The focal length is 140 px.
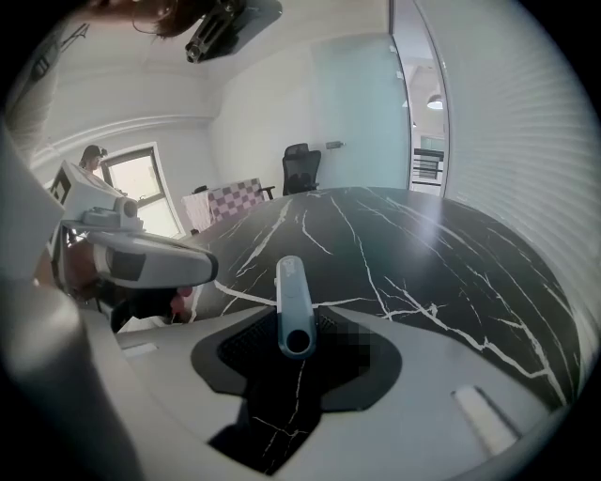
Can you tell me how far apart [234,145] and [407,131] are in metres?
2.464

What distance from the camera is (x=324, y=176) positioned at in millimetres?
1677

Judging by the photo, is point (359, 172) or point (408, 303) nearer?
point (408, 303)

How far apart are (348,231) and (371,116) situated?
1.687 metres

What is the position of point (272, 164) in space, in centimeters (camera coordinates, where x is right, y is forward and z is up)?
(-39.6, 191.1, 105.8)

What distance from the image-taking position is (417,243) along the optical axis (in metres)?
0.174

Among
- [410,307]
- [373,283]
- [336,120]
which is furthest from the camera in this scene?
[336,120]

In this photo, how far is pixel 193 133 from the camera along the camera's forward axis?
193.9 centimetres

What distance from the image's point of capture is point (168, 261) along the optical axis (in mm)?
75

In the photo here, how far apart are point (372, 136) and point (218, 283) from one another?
1799mm

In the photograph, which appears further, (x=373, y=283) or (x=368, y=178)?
(x=368, y=178)

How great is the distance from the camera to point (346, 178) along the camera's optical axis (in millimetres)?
1570

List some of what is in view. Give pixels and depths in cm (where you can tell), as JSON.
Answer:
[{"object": "blue utility knife", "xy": [291, 301]}, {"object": "checked cloth", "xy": [225, 199], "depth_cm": 121.8}, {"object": "black office chair", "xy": [302, 167], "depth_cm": 164.5}]

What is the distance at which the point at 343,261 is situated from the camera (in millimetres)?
172

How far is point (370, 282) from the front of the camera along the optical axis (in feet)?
0.445

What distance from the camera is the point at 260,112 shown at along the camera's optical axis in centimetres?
158.0

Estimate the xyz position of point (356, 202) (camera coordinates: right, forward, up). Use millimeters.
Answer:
(157, 376, 99)

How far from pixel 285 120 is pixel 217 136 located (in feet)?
4.911
